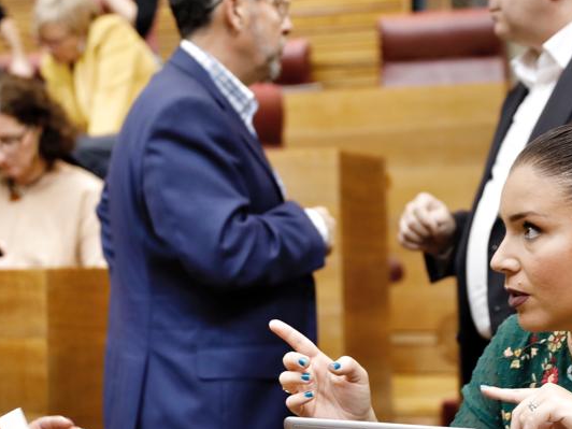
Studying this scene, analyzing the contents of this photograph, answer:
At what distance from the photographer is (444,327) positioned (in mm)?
4147

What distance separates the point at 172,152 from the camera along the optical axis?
201cm

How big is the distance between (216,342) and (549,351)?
27.2 inches

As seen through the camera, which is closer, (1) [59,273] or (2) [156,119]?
(2) [156,119]

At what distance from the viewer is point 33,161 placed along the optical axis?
116 inches

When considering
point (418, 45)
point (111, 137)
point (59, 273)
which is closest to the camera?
point (59, 273)

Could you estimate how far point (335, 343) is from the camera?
9.82ft

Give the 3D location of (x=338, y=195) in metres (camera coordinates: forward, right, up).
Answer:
(3.04, 0.12, 0.05)

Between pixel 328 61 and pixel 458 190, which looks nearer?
pixel 458 190

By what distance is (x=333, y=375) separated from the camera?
1422mm

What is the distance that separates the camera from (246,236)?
6.43 ft

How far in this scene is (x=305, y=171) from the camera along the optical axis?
3.06m

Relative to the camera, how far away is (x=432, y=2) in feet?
19.6

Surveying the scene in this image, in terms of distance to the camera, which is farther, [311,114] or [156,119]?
[311,114]

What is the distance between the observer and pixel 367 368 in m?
3.16

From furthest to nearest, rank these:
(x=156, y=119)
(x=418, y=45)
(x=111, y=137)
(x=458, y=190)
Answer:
(x=418, y=45), (x=458, y=190), (x=111, y=137), (x=156, y=119)

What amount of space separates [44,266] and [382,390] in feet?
3.08

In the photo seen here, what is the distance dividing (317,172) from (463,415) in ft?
5.30

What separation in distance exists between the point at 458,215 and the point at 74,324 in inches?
31.9

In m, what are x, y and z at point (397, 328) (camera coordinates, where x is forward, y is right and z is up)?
(4.25, 0.36, -0.37)

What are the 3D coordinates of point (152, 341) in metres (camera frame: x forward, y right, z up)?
(2.05, -0.21, -0.20)

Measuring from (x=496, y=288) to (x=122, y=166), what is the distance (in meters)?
0.63

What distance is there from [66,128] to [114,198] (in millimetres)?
893
